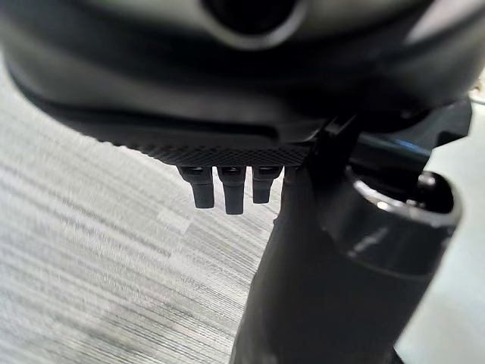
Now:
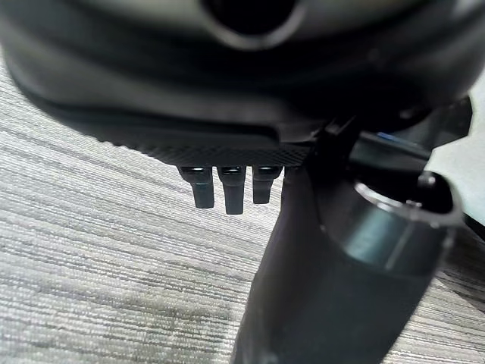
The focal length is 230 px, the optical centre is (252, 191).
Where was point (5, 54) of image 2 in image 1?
on the gripper
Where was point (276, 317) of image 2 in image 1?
on the gripper
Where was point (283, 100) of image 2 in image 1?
on the gripper
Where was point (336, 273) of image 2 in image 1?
on the gripper
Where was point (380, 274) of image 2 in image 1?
on the gripper
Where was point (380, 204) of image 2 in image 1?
on the gripper
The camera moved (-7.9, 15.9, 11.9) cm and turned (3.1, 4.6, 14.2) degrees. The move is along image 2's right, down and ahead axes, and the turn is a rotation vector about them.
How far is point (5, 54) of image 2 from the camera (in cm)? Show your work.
Match in image 1: it moves with the camera, so can't triangulate
Depth by eye ≈ 7.4 cm
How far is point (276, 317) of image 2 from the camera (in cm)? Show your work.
Match in image 1: it moves with the camera, so can't triangulate
Depth by eye ≈ 7.7 cm
